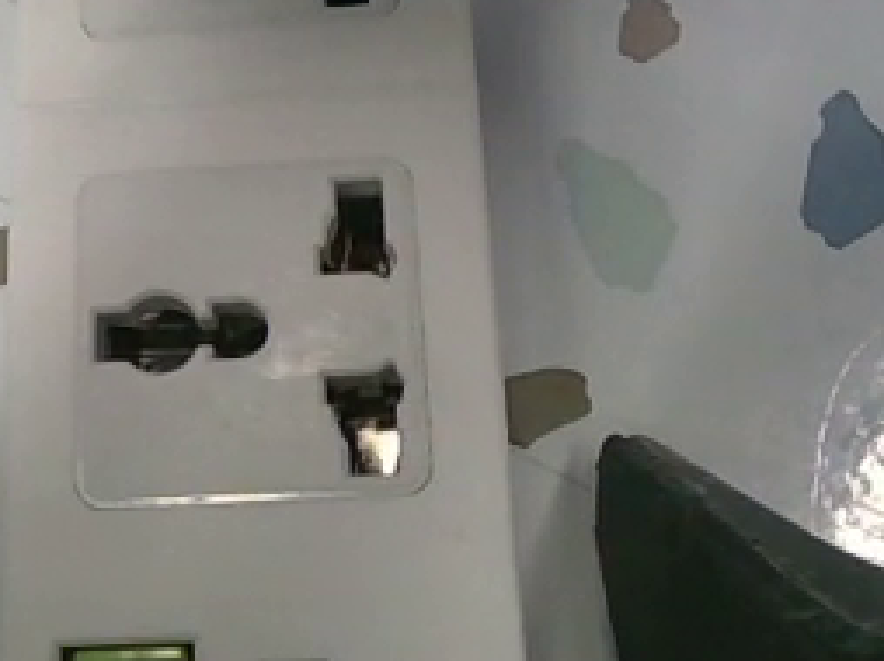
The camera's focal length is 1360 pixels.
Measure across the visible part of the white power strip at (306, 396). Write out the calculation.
True size ≈ 4.7 cm
Endpoints: (12, 396), (499, 396)
Size in pixels = 499 − 12 = 487 px
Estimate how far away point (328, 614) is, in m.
0.12
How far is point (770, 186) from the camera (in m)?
0.16
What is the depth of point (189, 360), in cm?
13.3
